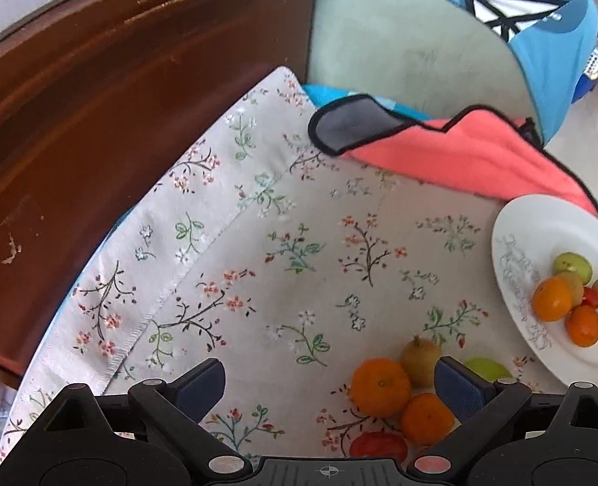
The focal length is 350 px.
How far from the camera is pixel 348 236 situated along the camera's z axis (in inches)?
10.04

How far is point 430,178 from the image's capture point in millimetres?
296

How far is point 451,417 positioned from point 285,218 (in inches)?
7.04

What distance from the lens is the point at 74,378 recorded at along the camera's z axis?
17.2cm

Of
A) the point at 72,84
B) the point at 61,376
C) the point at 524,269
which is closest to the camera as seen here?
the point at 72,84

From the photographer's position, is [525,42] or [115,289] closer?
[115,289]

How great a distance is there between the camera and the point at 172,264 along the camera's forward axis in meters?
0.235

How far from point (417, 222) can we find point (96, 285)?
9.34 inches

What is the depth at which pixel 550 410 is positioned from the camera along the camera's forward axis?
70 mm

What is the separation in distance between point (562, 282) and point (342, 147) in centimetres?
20.9

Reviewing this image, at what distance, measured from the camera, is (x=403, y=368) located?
0.601 feet

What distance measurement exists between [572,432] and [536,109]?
377mm

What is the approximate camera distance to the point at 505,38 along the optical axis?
27.1cm

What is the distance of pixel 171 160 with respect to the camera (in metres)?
0.253

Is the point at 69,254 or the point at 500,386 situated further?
the point at 69,254

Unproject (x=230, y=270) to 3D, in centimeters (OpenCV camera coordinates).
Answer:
(-4.7, 1.8, 23.6)

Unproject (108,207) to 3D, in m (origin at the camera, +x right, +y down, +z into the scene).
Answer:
(-0.128, -0.026, 0.212)

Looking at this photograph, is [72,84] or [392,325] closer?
[72,84]

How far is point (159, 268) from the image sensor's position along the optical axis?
22.8 centimetres

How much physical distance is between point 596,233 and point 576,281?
0.115 m

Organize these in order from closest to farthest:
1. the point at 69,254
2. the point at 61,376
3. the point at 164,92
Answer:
the point at 61,376
the point at 69,254
the point at 164,92

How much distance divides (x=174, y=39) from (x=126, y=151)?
8.1cm

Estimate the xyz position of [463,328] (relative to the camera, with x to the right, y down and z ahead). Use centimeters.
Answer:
(10.9, 5.5, 21.1)
